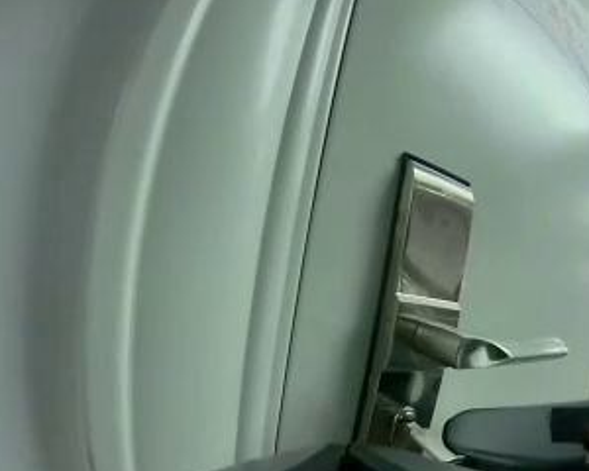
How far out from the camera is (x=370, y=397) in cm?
18.1

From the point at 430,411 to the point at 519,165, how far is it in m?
0.253

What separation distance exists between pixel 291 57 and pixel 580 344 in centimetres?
49.9

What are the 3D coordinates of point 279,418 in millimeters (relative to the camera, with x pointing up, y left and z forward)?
(-117, 12, 168)

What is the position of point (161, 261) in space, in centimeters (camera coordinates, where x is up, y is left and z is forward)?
(-1.1, 6.3, 13.7)

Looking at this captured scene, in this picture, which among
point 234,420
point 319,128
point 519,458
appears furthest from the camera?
point 319,128

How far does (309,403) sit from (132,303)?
0.410 ft

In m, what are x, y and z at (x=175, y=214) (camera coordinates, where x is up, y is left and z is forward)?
(0.011, 0.056, 0.141)

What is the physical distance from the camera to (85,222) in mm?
126

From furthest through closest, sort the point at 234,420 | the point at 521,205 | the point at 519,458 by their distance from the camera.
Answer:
the point at 521,205
the point at 234,420
the point at 519,458

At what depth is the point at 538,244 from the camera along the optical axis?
258mm

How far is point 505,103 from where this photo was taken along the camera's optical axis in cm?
25.1

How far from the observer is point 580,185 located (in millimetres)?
298

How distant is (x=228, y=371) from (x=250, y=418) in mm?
37

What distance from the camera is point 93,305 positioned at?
12.2 cm

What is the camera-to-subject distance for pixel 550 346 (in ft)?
0.532

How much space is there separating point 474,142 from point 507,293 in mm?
146

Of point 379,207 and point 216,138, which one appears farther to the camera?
point 379,207

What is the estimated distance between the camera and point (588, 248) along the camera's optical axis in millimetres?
301

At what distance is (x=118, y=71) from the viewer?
13.4 cm

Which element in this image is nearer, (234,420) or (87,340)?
(87,340)

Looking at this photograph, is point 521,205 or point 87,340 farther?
point 521,205

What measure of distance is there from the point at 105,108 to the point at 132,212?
53mm
